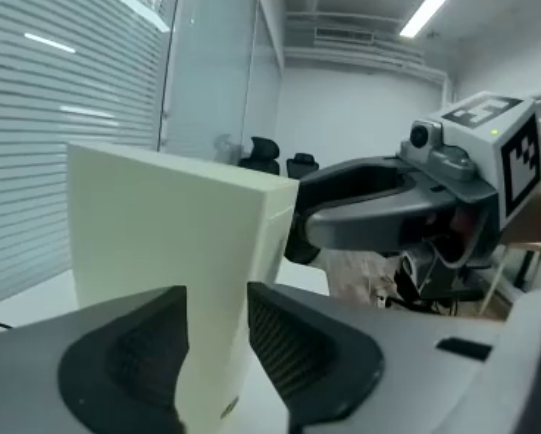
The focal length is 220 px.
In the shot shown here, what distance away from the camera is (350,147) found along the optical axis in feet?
11.940

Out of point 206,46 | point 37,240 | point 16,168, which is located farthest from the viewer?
point 206,46

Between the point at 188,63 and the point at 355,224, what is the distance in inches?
35.31

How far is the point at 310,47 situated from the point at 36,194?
399.1 centimetres

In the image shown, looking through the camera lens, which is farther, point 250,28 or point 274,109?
point 274,109

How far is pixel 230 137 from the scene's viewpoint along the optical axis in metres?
1.386

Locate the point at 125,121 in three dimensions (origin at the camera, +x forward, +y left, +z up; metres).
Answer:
(0.487, 0.397, 0.260)

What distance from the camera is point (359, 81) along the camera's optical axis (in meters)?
3.363

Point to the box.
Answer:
(166, 233)

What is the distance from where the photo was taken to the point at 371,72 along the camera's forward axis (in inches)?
130.47

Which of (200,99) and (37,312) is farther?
(200,99)

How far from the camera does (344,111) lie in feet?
11.474

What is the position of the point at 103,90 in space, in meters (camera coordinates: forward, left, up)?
(0.377, 0.397, 0.302)

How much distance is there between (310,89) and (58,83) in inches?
152.11

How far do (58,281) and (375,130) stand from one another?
4.218 m

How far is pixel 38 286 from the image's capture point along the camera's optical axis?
308 millimetres

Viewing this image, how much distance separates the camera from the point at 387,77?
10.883ft

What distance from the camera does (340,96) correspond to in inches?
135.39
